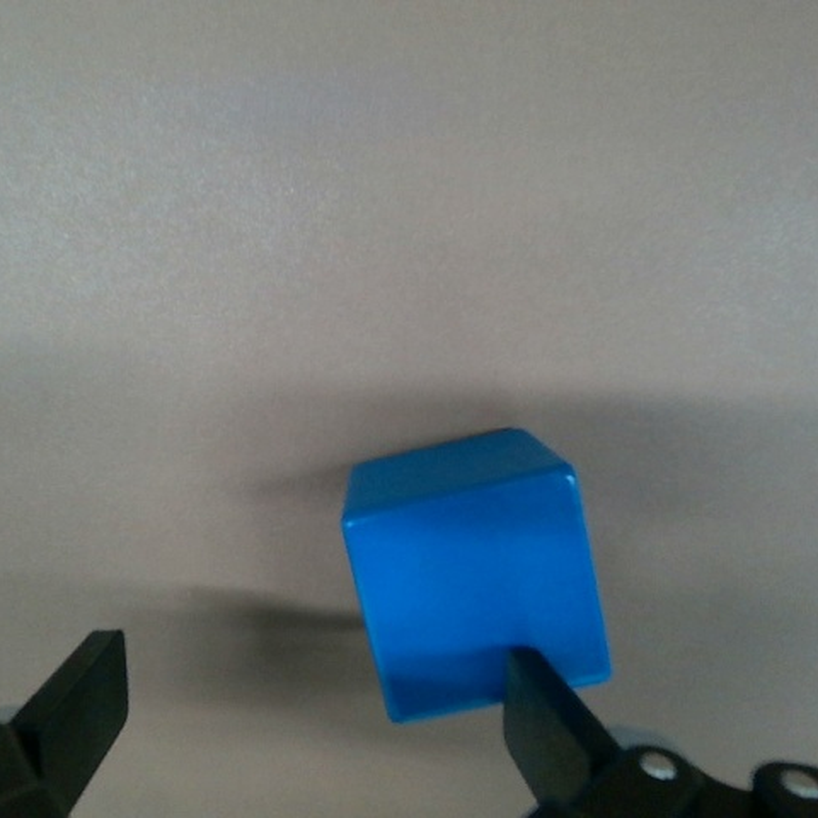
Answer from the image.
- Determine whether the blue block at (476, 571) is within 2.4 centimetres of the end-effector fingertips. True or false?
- False.
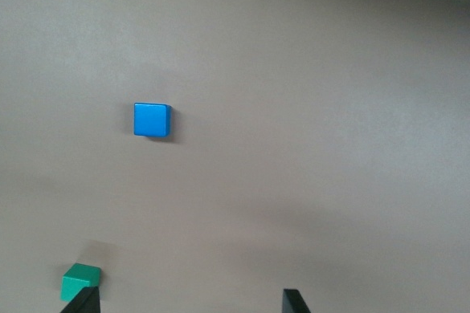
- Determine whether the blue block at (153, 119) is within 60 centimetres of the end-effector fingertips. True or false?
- True.
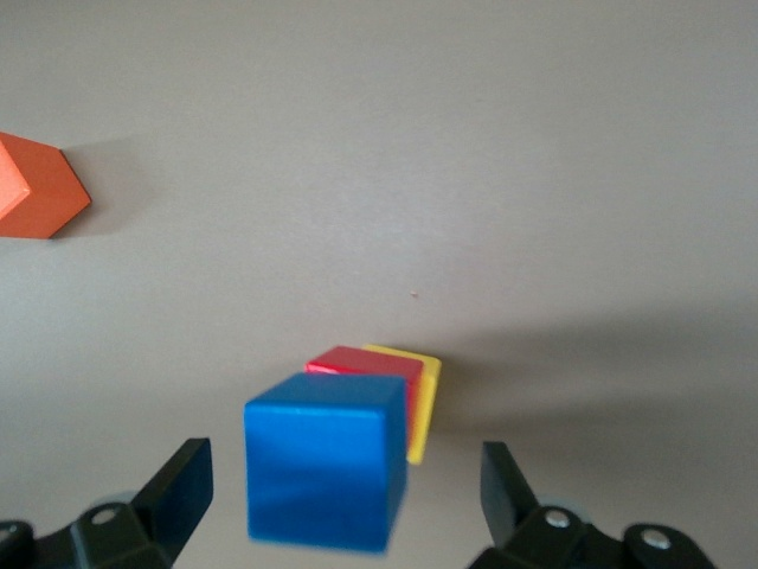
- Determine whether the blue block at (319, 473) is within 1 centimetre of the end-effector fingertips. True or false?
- False.
